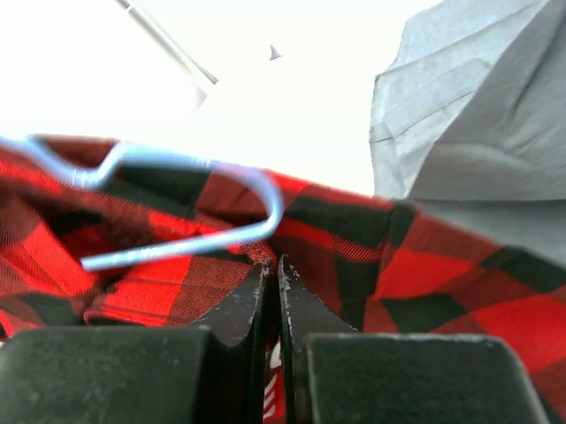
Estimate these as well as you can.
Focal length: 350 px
Point [440, 18] has a depth from the camera of 452 mm.
The picture puts point [240, 147] at a depth of 623 mm.
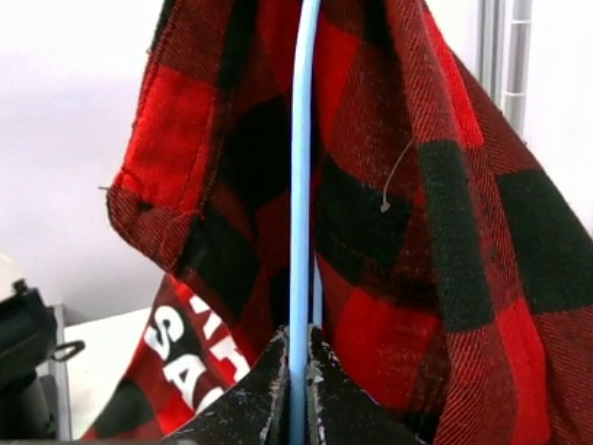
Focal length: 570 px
Point [434, 8] has a depth from the camera of 901 mm.
The picture puts point [297, 374] at a depth of 111 mm.
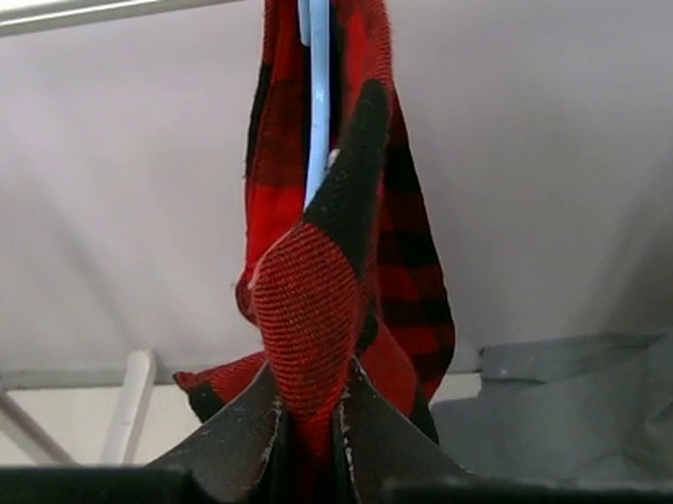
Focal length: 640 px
Point [72, 74] has a depth from the camera of 501 mm.
The picture puts point [534, 61] at a depth of 467 mm.
